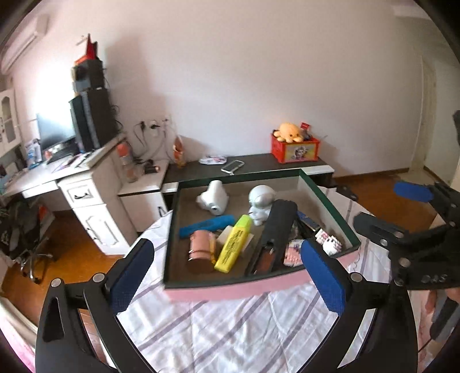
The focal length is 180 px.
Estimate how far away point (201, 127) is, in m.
1.173
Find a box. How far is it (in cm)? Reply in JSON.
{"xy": [305, 150], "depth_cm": 113.8}
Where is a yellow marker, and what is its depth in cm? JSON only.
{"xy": [235, 241], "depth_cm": 24.7}
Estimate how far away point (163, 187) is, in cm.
102.0
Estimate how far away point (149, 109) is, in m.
1.047
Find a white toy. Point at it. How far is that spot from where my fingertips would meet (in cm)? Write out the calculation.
Where the fingertips would meet: at (225, 234), depth ≈ 13.1 cm
White toy: at (213, 200), depth ≈ 32.3 cm
Forward = object depth - fingertip depth = 32.3 - 13.1 = 19.2 cm
Right of the fingertips ≈ -2.2 cm
Down from the fingertips ≈ -1.4 cm
Distance = √(forward² + right² + down²) = √(19.2² + (-2.2)² + (-1.4)²) = 19.4 cm
